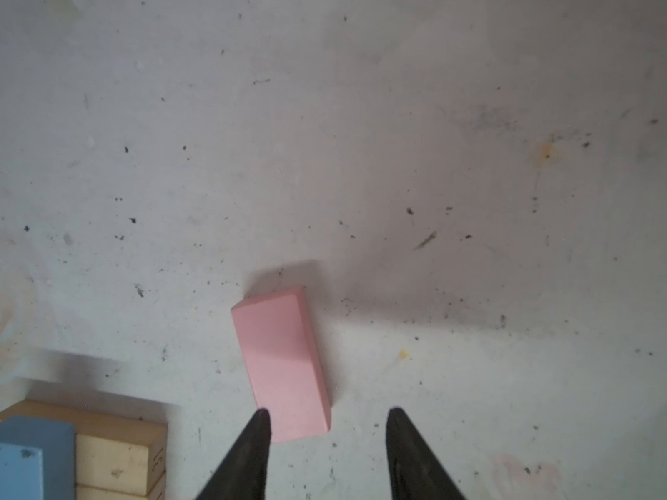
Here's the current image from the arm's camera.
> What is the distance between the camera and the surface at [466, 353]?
129 mm.
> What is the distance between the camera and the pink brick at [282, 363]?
116 mm.
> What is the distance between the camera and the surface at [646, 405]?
130 mm.
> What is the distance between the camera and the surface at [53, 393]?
135 mm.
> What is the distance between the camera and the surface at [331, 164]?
123 mm.
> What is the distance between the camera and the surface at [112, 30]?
121 mm.
